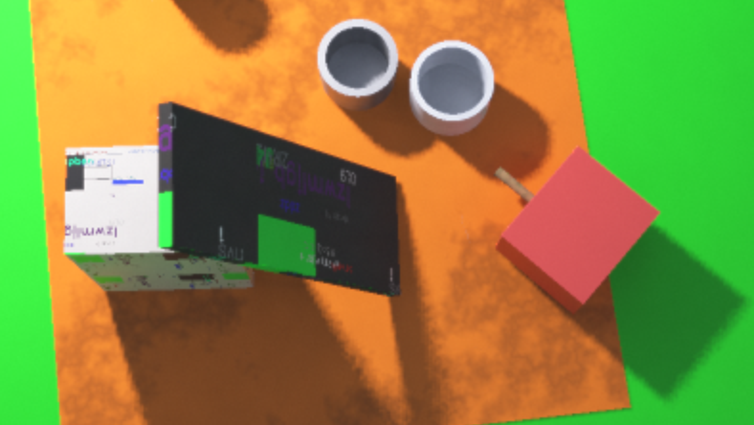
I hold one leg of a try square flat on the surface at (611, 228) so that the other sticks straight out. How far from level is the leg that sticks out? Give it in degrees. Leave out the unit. 90
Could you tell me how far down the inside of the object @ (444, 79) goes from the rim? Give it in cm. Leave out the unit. 3.8
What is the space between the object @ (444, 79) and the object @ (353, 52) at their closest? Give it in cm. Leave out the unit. 1.0
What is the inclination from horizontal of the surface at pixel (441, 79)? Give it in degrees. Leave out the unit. 1
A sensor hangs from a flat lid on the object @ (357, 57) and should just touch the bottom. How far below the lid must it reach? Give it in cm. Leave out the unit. 3.3
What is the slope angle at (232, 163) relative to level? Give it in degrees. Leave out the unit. 59
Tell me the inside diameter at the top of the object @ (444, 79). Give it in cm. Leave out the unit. 4.5
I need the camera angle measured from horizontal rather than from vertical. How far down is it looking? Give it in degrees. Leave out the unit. 79
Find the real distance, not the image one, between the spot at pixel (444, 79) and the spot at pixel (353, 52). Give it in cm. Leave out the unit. 6.3
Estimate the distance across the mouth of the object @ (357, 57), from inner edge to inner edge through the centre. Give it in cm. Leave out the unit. 4.1
